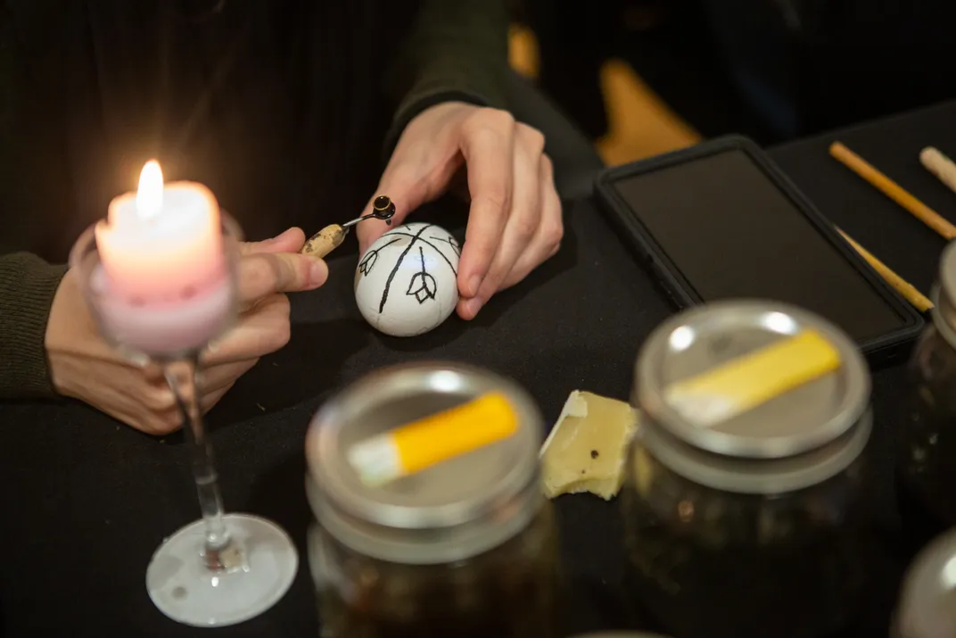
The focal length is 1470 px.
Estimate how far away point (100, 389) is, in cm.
67.5
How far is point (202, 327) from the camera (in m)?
0.540
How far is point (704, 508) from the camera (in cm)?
52.6
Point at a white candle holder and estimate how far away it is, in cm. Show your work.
Position in the image: (219, 541)
Edge pixels: (93, 227), (236, 621)
Size in the image = sqrt((236 - 93)^2 + (621 - 227)^2) = 419 px
True size ≈ 16.9 cm
Depth = focal length * true size / size in the image = 1470 * 16.9 / 419 = 59.3 cm
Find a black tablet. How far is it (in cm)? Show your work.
Position in the image: (751, 242)
Edge pixels: (607, 170), (919, 328)
Size in the image = sqrt((919 - 607)^2 + (328 - 170)^2) = 350 px
True size ≈ 18.2 cm
Depth = focal length * true size / size in the image = 1470 * 18.2 / 350 = 76.4 cm
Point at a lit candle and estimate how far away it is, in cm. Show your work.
Position in the image: (163, 267)
Edge pixels: (158, 163), (168, 355)
Size in the image = sqrt((168 - 158)^2 + (355 - 163)^2) = 192 px
True size ≈ 6.9 cm
Depth = focal length * true size / size in the image = 1470 * 6.9 / 192 = 52.8 cm
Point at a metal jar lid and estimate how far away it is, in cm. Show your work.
Position in the image: (436, 491)
Edge pixels: (308, 462), (537, 476)
Size in the image = sqrt((537 - 308)^2 + (476 - 462)^2) = 229 px
True size ≈ 7.9 cm
Depth = focal length * true size / size in the image = 1470 * 7.9 / 229 = 50.7 cm
